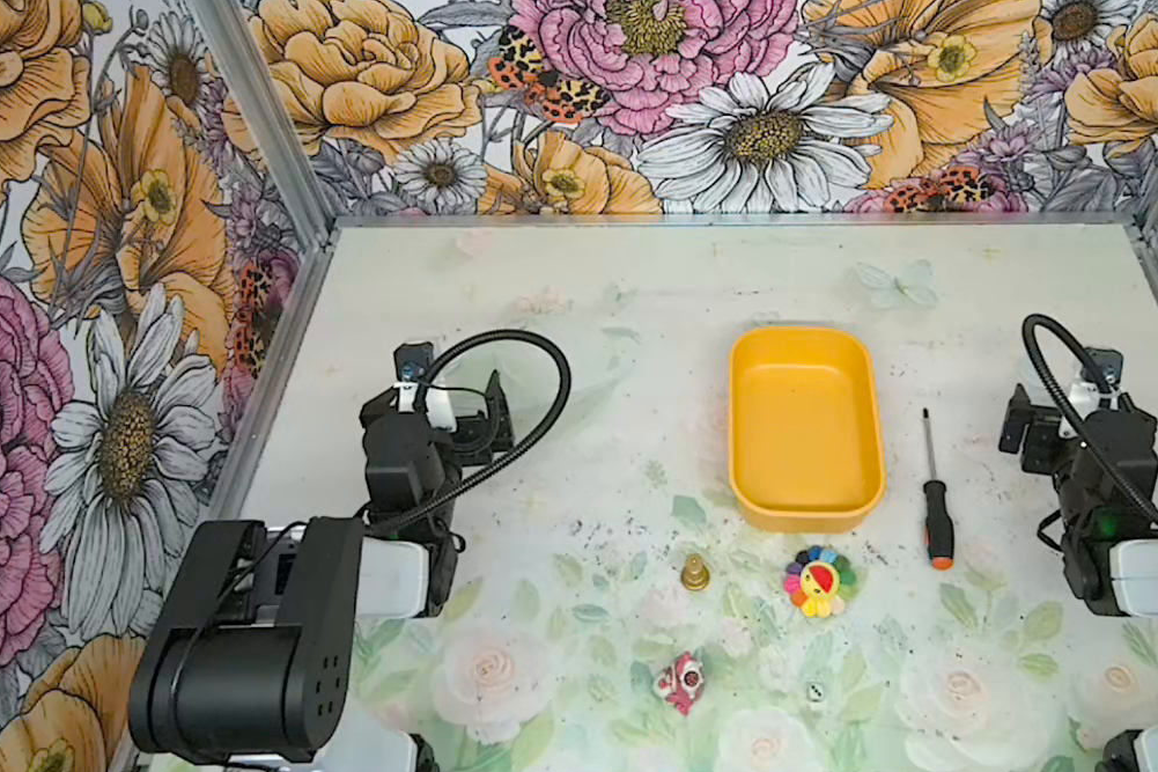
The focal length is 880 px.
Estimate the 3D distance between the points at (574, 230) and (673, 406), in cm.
33.3
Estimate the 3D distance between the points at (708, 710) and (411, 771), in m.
0.28
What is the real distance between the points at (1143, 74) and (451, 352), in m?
0.90
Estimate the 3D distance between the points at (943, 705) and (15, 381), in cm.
86.0
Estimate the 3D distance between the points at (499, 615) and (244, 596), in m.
0.39
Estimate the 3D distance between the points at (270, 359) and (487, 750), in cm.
60.6
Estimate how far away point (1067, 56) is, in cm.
108.5
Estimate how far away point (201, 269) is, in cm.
98.7
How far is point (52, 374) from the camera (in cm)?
76.5
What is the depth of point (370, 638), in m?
0.87
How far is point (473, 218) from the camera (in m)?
1.29
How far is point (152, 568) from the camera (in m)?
0.90
